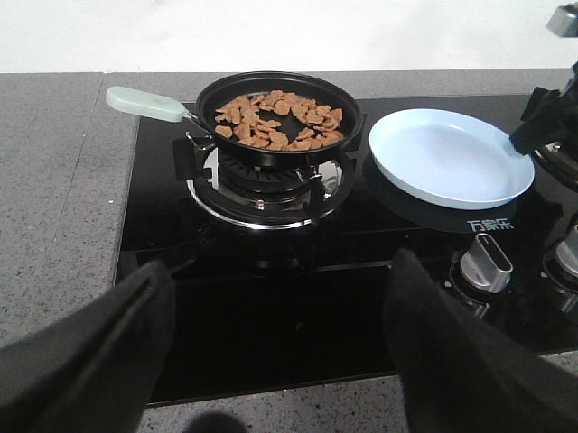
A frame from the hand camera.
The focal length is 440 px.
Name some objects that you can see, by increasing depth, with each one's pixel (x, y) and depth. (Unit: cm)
1. black frying pan: [124, 99]; 36.5 cm
2. black gas stove: [281, 283]; 37.9 cm
3. brown food piece: [258, 142]; 42.1 cm
4. brown food piece: [276, 136]; 42.7 cm
5. brown food piece: [242, 131]; 42.8 cm
6. brown food piece: [224, 131]; 43.2 cm
7. brown food piece: [327, 138]; 43.4 cm
8. brown food piece: [307, 133]; 43.6 cm
9. brown food piece: [248, 115]; 44.7 cm
10. brown food piece: [312, 117]; 45.6 cm
11. brown food piece: [335, 114]; 46.9 cm
12. brown food piece: [299, 111]; 47.0 cm
13. brown food piece: [281, 107]; 47.3 cm

